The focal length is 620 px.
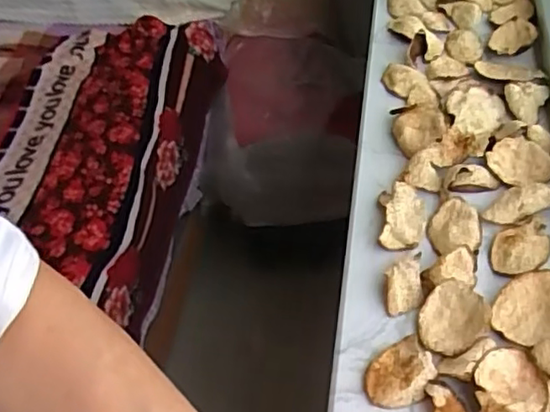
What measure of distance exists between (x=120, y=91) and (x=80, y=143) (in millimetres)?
137

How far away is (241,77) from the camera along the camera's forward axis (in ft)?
4.04

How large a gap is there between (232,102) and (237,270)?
38.8 centimetres

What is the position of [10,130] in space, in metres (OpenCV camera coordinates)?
(-0.439, -0.128, 1.125)

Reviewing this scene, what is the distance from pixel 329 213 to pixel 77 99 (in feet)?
1.74

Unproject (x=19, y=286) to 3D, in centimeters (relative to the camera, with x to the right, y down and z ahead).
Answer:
(-12.7, 4.1, 33.7)

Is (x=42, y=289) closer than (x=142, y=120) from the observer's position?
Yes

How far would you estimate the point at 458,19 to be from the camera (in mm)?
577

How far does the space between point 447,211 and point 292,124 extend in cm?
79.5

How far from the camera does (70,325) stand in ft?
1.08

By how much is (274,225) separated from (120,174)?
430 millimetres

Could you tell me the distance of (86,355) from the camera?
1.045 feet

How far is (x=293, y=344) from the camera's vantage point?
1441mm

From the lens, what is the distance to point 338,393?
0.36 meters

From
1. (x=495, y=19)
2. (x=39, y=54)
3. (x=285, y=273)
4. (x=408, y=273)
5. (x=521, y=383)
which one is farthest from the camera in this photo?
(x=285, y=273)

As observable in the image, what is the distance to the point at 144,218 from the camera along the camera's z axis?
1.03 meters

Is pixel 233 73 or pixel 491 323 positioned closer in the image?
pixel 491 323

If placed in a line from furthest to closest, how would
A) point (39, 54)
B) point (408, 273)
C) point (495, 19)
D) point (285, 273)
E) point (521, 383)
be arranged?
point (285, 273) → point (39, 54) → point (495, 19) → point (408, 273) → point (521, 383)

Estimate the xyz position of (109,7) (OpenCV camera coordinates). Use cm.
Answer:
(-32.7, -40.0, 131.5)

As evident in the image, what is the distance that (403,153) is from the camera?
0.47 m

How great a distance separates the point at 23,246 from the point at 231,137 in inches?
35.34

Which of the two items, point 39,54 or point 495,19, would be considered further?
point 39,54

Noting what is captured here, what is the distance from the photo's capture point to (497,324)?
36.2cm
